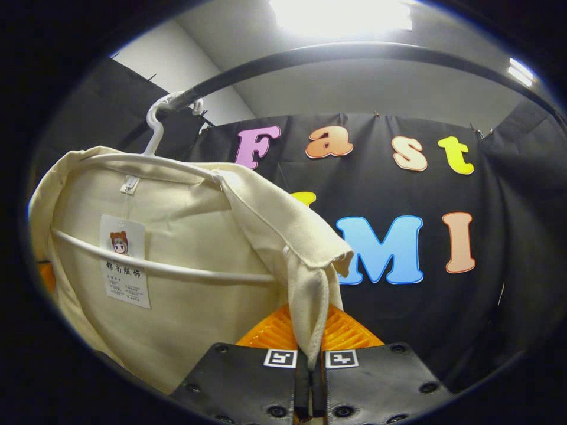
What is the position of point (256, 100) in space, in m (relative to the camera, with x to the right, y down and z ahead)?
(-0.413, -1.646, 2.031)

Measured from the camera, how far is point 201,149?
3.607ft

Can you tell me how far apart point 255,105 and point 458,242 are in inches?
104.24

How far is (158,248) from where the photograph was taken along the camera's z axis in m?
0.139

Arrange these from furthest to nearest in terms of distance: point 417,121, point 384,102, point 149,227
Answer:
1. point 384,102
2. point 417,121
3. point 149,227

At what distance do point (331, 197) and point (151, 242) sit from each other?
0.698 metres

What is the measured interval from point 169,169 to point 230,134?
1071 mm

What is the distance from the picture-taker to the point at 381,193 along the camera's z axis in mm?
688

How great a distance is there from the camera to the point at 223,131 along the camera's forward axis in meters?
1.101

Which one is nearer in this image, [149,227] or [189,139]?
[149,227]

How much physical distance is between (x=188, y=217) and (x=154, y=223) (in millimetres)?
35

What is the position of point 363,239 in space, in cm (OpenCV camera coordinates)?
(29.6, 11.7, 65.1)

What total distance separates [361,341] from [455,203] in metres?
0.842

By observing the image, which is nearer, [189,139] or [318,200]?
[318,200]

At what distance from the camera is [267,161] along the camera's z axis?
3.026 ft

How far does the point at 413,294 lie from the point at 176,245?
2.456 feet

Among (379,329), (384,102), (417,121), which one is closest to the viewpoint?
(379,329)

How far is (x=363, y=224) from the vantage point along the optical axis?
2.197ft

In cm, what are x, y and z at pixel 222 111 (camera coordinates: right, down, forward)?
(-74.8, -132.4, 182.7)

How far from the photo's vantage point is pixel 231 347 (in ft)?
0.217

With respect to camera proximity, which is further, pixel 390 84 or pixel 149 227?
pixel 390 84

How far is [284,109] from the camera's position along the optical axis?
2.144 metres

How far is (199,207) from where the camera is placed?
0.554 feet
